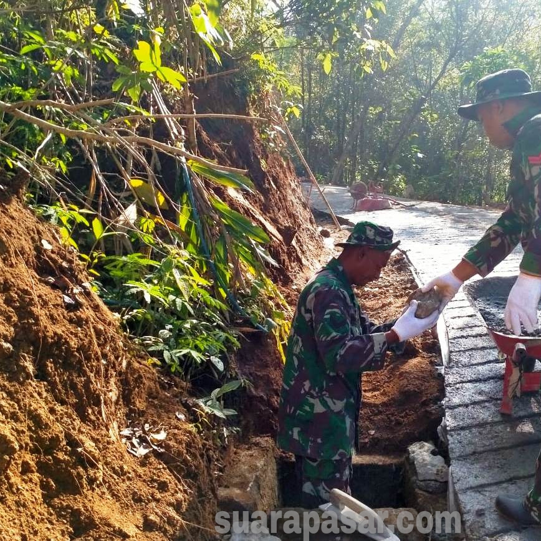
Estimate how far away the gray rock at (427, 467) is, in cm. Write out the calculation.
Endpoints: (427, 442), (427, 492)
True span: about 27.8 cm
Span in the image = 492 - 442 = 50 px
Focal length: about 570 px
Distance from the camera = focal length * true span / span in the image = 570 * 27.8 / 50 = 316.9 cm
